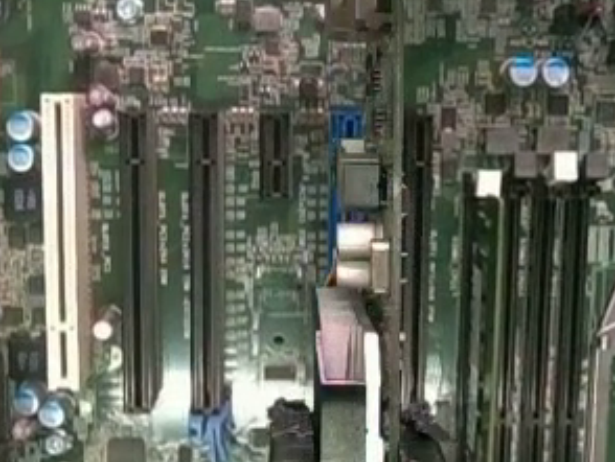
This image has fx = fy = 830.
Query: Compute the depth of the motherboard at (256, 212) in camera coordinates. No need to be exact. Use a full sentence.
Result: The range from the camera to the motherboard at (256, 212) is 0.25 metres.
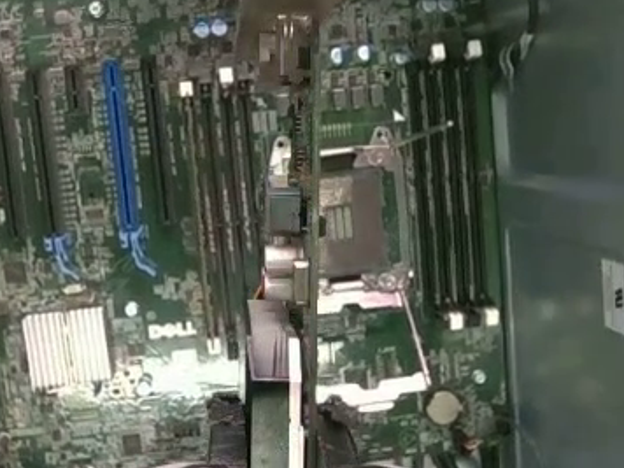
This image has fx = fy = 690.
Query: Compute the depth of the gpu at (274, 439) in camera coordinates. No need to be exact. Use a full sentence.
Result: The range from the camera to the gpu at (274, 439) is 0.14 metres.
